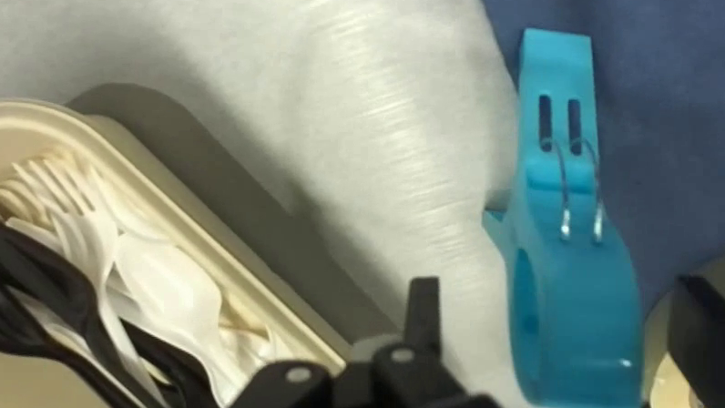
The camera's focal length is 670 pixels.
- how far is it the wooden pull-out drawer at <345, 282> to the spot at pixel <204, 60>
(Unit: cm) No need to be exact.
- no wooden pull-out drawer visible
